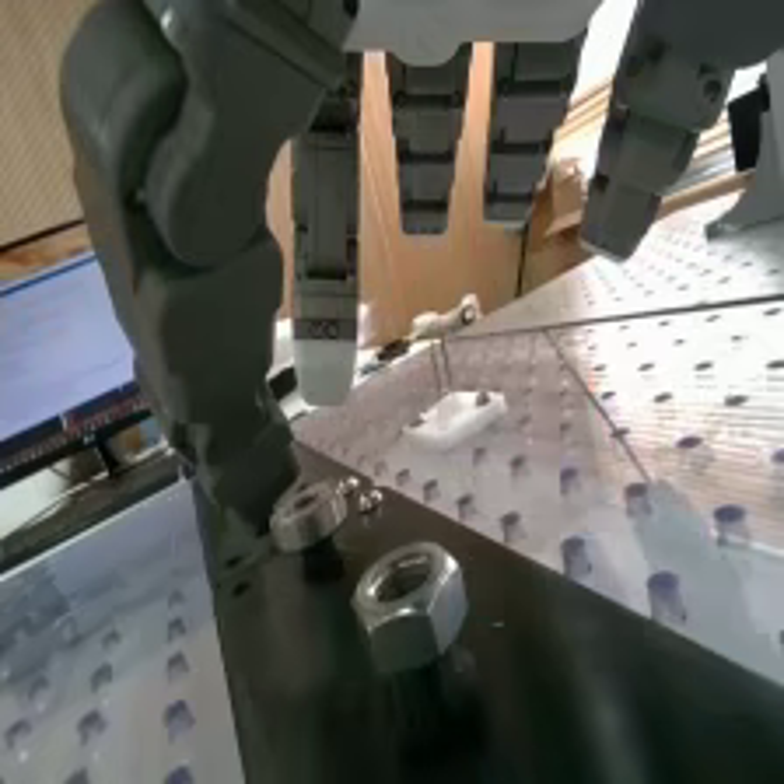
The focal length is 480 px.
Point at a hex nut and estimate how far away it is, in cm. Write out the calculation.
Location: (411, 607)
Edge pixels: (361, 626), (462, 587)
Size in pixels = √((462 − 361)² + (626 − 587)²) = 108 px
Real size ≈ 1.8 cm
Depth = focal length × real size ÷ size in pixels = 480 × 1.8 ÷ 108 = 8.0 cm
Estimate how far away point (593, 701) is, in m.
0.075
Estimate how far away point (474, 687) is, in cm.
8.6
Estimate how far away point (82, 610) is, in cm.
22.7
